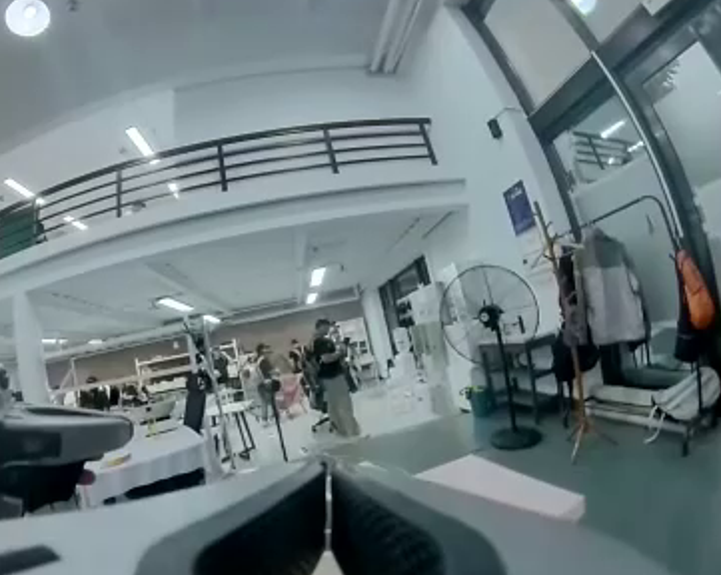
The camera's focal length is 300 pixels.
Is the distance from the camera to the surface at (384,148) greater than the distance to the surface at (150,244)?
yes
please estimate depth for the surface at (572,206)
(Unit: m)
2.44 m
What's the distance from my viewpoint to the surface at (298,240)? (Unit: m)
3.99 m
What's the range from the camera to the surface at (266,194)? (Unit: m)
2.86 m
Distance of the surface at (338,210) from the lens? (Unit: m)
3.06 m
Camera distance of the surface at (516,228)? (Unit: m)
2.79 m
